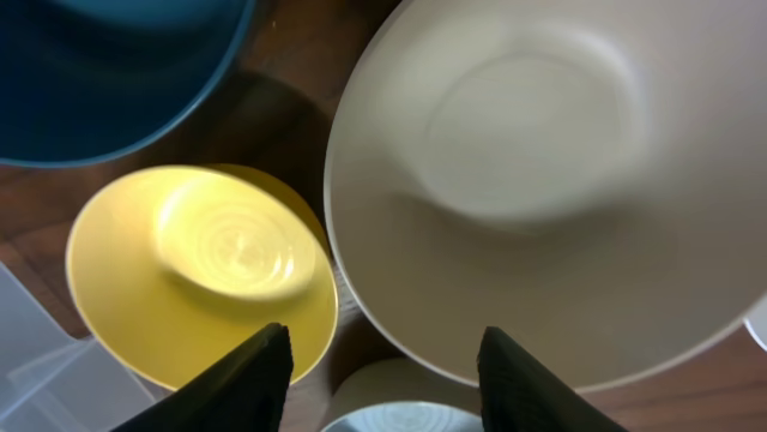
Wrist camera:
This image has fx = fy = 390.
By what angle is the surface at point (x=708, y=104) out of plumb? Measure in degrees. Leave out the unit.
11

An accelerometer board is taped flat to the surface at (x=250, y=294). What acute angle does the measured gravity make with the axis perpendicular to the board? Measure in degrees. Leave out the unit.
4

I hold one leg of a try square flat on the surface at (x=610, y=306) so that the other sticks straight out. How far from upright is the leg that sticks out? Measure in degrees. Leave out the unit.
72

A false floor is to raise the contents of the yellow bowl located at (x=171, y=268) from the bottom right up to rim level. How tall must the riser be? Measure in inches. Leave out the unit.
1.7

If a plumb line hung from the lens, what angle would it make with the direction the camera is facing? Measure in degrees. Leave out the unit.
22

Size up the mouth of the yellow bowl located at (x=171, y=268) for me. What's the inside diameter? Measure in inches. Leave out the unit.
4.5

